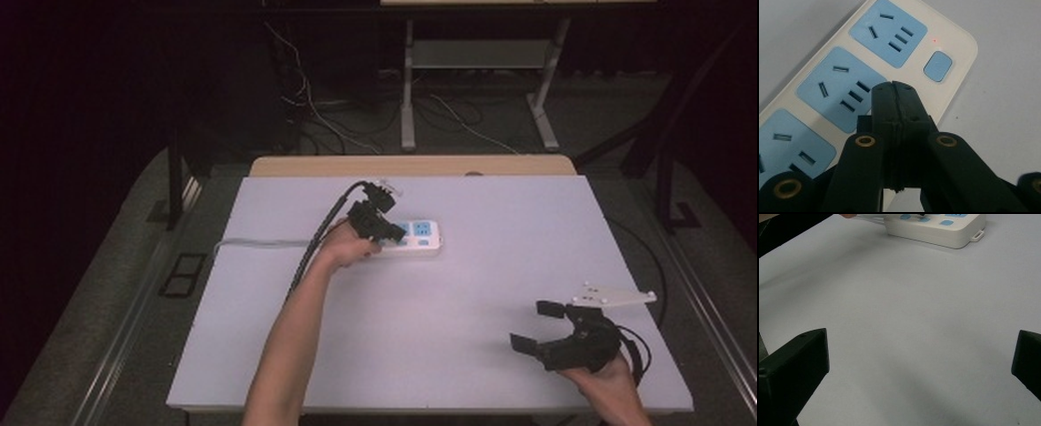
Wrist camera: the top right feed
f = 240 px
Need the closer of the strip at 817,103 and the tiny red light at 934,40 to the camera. I'd say the strip.
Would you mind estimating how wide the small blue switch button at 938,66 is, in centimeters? Roughly 1.2 cm.
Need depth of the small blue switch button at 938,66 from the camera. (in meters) Somewhere near 0.133 m.
